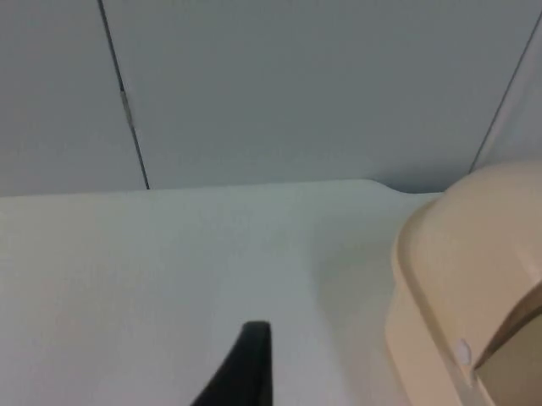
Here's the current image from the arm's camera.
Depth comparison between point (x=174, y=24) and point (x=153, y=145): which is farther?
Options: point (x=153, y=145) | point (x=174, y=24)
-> point (x=153, y=145)
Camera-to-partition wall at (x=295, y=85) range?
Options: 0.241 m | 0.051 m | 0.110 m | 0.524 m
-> 0.524 m
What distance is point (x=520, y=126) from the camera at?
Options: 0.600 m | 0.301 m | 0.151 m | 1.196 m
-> 0.600 m
